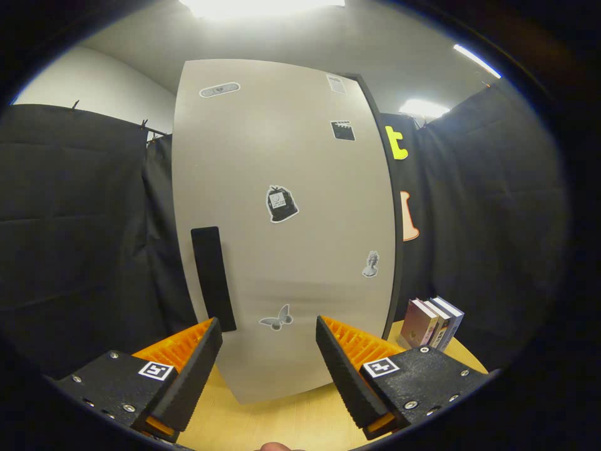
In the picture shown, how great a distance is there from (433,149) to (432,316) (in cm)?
106.9

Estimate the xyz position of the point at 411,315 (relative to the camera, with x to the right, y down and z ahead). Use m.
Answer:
(0.392, 0.337, 0.561)

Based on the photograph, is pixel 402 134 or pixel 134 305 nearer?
pixel 134 305

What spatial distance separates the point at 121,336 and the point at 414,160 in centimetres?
188.7

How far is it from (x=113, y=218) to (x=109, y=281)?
34.0 centimetres

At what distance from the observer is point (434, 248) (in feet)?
3.206

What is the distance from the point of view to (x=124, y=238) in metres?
0.698

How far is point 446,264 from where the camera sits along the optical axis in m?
0.899

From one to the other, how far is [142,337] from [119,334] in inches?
5.16

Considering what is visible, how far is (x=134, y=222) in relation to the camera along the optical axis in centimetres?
76.6

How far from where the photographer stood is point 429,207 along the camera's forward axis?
3.323 feet

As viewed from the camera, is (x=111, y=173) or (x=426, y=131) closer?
(x=111, y=173)

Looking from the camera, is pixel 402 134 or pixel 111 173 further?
pixel 402 134

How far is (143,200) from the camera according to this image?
83.6 cm

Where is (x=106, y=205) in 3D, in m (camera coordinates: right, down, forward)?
(-0.874, -0.124, 0.622)

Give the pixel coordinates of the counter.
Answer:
(272, 419)

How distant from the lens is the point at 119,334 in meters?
0.515

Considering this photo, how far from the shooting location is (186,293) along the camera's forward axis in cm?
82.5
